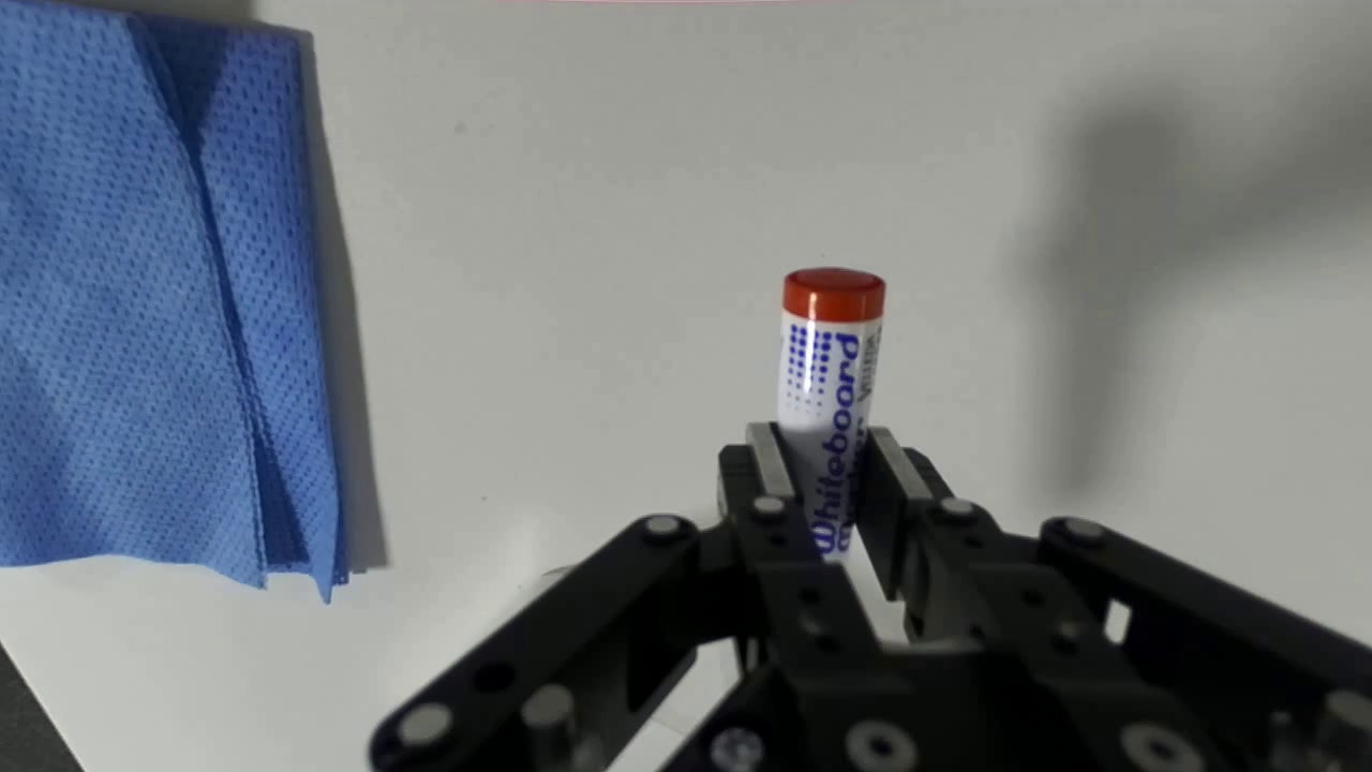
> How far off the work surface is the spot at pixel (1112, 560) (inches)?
4.8
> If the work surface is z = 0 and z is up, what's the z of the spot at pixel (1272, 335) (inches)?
0.0
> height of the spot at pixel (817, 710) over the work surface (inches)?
6.2
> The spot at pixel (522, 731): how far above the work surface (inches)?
6.1
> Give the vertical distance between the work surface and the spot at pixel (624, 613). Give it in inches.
5.4
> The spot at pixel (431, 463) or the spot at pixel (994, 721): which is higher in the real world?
spot at pixel (994, 721)
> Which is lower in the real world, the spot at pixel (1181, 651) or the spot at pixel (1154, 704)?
spot at pixel (1181, 651)
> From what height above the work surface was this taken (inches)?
8.2
